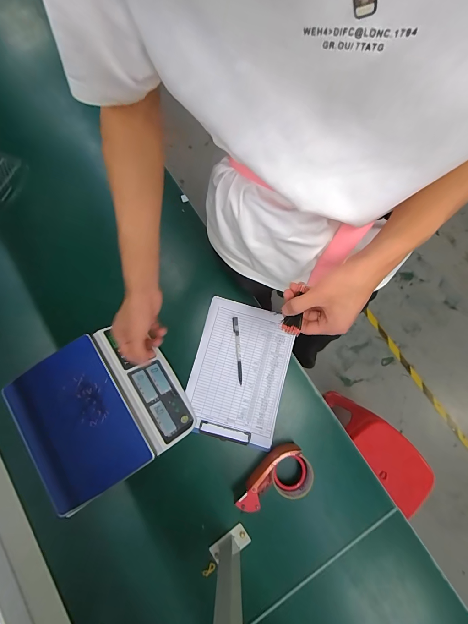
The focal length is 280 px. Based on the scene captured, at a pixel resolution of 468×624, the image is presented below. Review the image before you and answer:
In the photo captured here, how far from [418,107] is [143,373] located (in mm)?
580

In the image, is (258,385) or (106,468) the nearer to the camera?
(106,468)

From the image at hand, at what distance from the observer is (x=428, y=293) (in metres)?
1.593

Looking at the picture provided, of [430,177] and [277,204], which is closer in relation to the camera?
[430,177]

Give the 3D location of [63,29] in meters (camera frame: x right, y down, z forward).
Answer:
(-0.160, -0.266, 0.268)

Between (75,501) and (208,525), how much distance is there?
0.899 feet

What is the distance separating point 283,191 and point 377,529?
70.6 centimetres

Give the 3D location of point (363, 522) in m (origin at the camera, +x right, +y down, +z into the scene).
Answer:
(0.280, 0.453, 0.614)

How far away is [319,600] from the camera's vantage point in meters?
0.593

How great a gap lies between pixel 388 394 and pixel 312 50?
155.0cm

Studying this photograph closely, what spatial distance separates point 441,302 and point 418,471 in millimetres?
1043

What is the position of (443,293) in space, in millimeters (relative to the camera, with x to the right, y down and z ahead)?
(1158, -103, 1575)

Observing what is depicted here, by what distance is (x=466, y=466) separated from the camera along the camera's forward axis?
1.359 metres

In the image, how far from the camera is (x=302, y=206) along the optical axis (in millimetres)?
338

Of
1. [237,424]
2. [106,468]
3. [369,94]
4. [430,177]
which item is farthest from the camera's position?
[237,424]

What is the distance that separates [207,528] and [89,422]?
336mm

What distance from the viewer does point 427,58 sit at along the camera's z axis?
7.98 inches

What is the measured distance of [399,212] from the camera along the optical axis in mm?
333

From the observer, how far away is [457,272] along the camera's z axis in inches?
62.17

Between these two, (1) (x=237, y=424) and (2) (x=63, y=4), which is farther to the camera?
(1) (x=237, y=424)

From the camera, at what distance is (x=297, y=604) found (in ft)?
1.995

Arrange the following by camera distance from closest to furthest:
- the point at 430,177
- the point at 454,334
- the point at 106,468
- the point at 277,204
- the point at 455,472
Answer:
1. the point at 430,177
2. the point at 277,204
3. the point at 106,468
4. the point at 455,472
5. the point at 454,334

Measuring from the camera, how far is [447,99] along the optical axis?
0.220m
